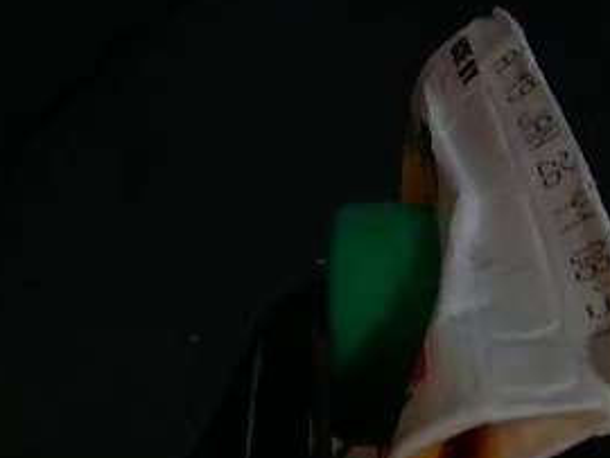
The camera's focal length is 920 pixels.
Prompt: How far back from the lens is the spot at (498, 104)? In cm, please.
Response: Roughly 10.7 cm.

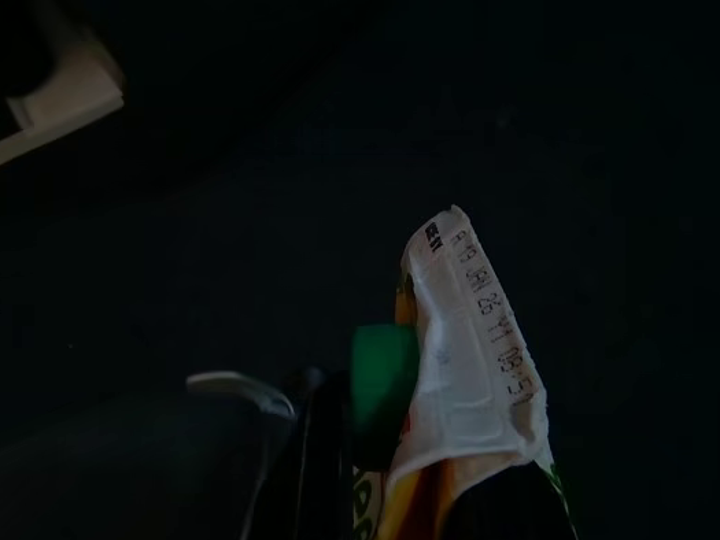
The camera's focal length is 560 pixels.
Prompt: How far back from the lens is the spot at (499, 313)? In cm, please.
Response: Roughly 9.3 cm.

